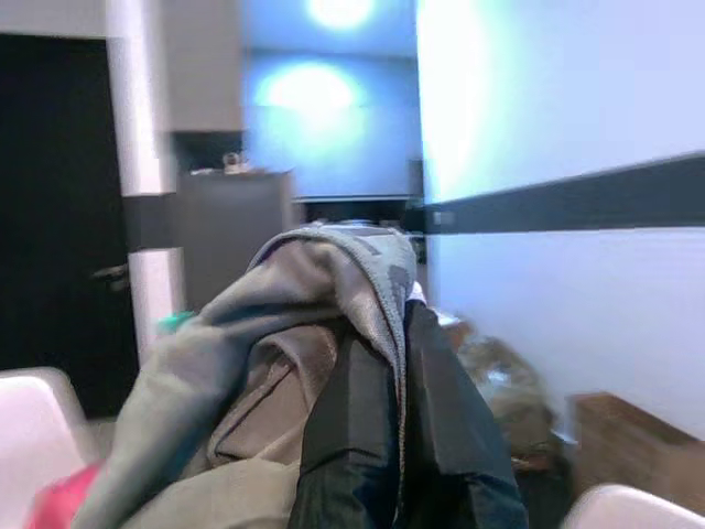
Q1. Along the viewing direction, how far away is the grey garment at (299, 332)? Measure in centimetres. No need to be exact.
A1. 11 centimetres

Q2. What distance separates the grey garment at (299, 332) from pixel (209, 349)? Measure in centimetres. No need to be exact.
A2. 2 centimetres

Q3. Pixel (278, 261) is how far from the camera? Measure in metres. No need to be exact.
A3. 0.12 metres

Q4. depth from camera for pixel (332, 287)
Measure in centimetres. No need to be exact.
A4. 11 centimetres

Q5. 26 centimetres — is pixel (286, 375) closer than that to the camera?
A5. yep

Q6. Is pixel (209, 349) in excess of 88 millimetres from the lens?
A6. yep

